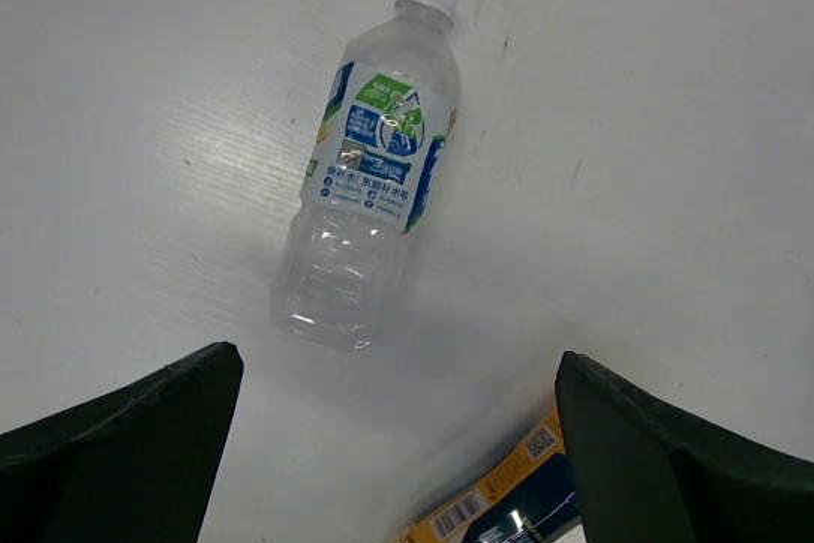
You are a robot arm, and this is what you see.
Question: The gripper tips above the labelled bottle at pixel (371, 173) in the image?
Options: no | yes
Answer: no

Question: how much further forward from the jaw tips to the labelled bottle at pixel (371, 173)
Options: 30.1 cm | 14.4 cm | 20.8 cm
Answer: 14.4 cm

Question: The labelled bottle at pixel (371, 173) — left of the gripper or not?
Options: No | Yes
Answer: Yes

